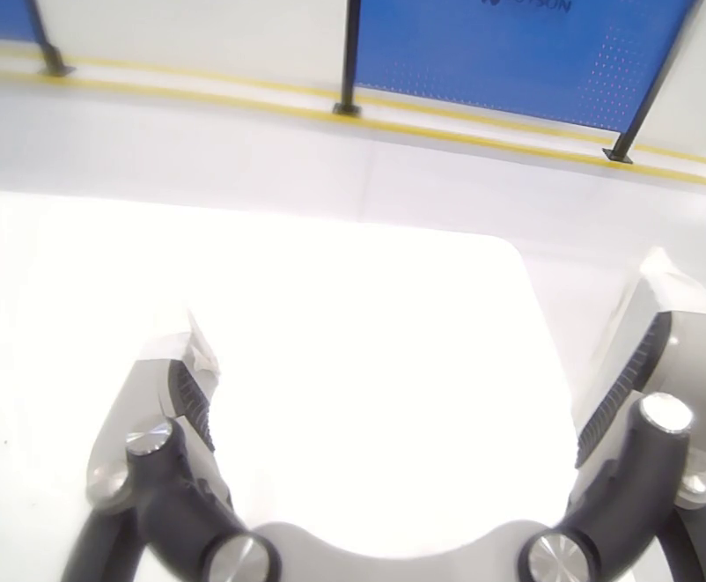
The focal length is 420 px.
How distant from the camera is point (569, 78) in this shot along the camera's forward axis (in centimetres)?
186.6

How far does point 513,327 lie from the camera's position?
0.367m

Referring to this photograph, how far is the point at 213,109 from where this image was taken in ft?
6.637

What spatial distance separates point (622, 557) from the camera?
0.184 feet

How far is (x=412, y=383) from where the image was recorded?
0.322 metres

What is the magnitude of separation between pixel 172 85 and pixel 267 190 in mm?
951

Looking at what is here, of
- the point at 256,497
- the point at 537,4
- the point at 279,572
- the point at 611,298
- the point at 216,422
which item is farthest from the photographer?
the point at 537,4

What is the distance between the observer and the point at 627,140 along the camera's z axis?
2.014 meters

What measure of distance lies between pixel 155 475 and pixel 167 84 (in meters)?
2.448

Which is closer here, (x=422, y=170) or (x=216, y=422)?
(x=216, y=422)

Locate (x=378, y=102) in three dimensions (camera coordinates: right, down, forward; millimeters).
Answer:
(124, -948, 2089)

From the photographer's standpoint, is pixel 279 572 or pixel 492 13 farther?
pixel 492 13

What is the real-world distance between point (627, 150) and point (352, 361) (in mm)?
2393

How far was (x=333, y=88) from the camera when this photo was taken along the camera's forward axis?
6.853ft

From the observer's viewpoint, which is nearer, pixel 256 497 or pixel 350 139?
pixel 256 497

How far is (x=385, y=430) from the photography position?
0.295 m

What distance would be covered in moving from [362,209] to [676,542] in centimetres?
158.0

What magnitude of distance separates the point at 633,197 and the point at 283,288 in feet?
6.800

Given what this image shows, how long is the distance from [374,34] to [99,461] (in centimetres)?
215.4

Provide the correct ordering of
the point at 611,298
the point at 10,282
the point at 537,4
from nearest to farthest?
the point at 10,282 < the point at 611,298 < the point at 537,4

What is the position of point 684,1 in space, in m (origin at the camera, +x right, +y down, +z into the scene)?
(1.436, -1.276, 1.558)

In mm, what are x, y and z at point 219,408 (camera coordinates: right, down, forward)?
(-91, 81, 304)

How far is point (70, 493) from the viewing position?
0.263 meters
